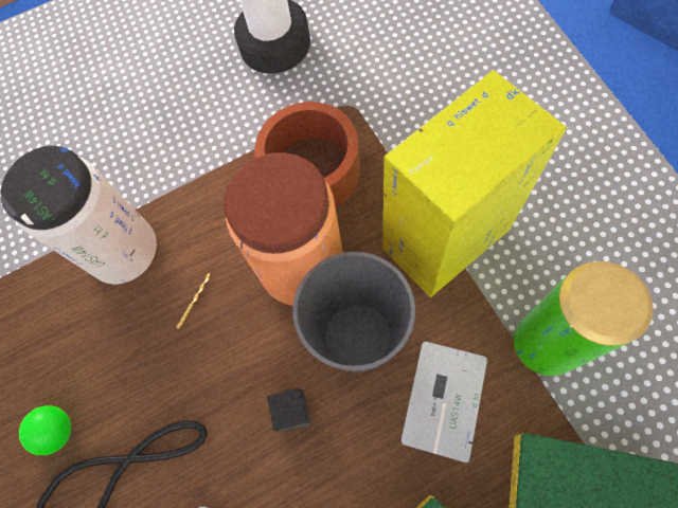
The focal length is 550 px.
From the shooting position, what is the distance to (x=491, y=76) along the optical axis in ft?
1.208

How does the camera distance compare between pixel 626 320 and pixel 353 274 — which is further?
pixel 353 274

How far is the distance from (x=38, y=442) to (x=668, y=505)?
0.471m

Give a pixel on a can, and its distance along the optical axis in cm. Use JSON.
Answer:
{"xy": [584, 319], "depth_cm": 33.9}

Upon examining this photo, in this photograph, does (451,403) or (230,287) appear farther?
(230,287)

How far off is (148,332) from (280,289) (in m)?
0.142

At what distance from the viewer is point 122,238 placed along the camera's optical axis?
1.486 ft

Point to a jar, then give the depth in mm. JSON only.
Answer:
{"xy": [282, 220], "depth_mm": 366}

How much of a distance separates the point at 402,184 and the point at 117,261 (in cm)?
26.1

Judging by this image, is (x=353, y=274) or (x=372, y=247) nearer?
(x=353, y=274)

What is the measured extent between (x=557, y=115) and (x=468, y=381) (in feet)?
0.898

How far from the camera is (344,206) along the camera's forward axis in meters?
0.525

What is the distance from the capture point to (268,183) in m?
0.377

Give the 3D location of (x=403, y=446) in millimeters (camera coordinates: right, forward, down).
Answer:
(51, 446, 154)

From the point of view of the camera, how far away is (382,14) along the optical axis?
0.605 metres

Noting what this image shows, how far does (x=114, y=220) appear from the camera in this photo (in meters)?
0.435

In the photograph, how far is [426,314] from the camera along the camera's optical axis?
48.3cm

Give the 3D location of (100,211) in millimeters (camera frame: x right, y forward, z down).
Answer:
(-184, 413, -33)

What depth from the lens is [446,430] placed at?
44.8cm
